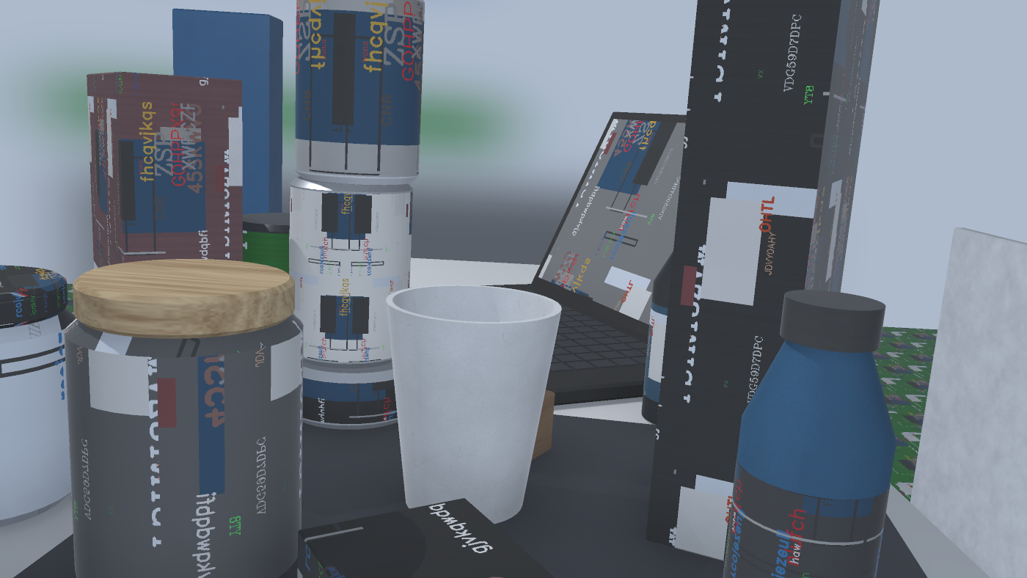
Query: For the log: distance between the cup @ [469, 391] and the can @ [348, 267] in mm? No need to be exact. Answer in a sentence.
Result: Measured point to point, the cup @ [469, 391] and the can @ [348, 267] are 153 millimeters apart.
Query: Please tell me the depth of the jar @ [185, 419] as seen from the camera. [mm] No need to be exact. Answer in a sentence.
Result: In this image, the depth of the jar @ [185, 419] is roughly 303 millimeters.
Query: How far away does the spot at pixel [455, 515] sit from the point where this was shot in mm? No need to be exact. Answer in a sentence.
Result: Along the camera's viewing axis, the spot at pixel [455, 515] is 352 millimeters out.
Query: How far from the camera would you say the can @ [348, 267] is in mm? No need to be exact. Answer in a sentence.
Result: Along the camera's viewing axis, the can @ [348, 267] is 503 millimeters out.
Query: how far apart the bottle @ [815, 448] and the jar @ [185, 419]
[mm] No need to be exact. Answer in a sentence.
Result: distance from the bottle @ [815, 448] to the jar @ [185, 419] is roughly 209 millimeters
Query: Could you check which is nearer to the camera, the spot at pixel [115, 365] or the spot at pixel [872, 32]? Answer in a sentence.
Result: Between the spot at pixel [115, 365] and the spot at pixel [872, 32], the lens is nearest to the spot at pixel [115, 365].
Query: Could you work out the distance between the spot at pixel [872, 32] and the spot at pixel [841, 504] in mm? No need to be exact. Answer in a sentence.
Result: The spot at pixel [872, 32] and the spot at pixel [841, 504] are 312 millimeters apart.
